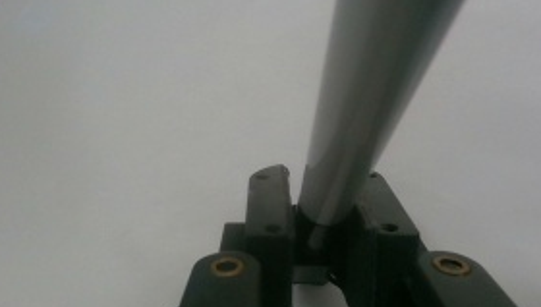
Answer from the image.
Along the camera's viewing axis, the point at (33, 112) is 8.0 in out.
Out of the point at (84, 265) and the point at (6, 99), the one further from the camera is the point at (6, 99).
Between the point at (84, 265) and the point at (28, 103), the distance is 3.6 in.
